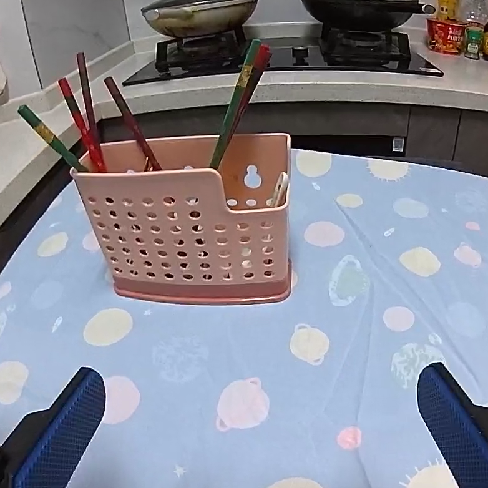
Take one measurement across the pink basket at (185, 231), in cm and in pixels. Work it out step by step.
Actual span ~ 15.8 cm
Edges: (181, 137), (181, 302)
Apparent span = 302 - 137 = 165 px
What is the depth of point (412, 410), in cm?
27.2
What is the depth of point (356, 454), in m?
0.251
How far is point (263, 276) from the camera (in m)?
0.353
